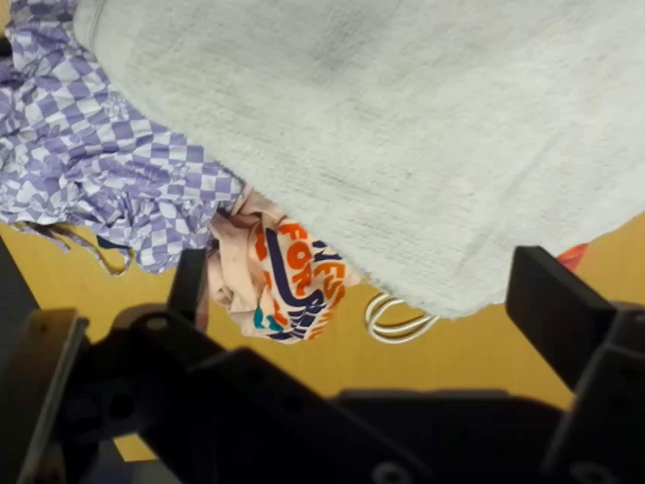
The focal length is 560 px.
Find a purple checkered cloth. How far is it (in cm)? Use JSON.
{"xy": [84, 163], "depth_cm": 44.5}
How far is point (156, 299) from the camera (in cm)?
68.5
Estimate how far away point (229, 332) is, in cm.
71.3
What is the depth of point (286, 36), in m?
0.332
